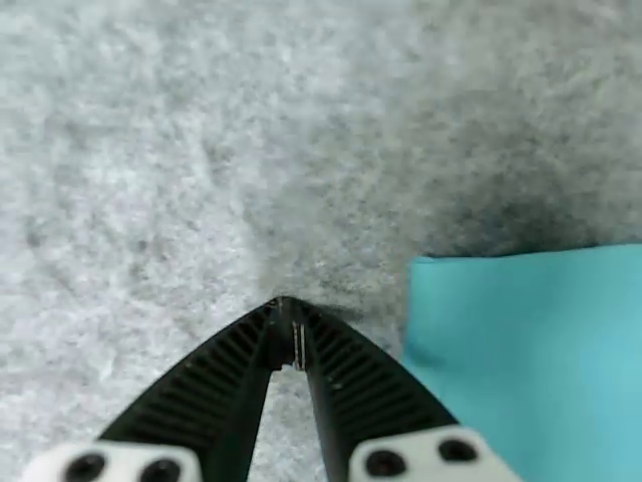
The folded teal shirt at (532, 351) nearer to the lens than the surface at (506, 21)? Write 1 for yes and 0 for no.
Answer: 0
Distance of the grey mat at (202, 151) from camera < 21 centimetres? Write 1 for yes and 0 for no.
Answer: 1
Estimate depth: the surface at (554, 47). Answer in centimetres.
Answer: 9.0 centimetres
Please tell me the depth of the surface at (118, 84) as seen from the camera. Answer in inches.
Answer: 3.7 inches
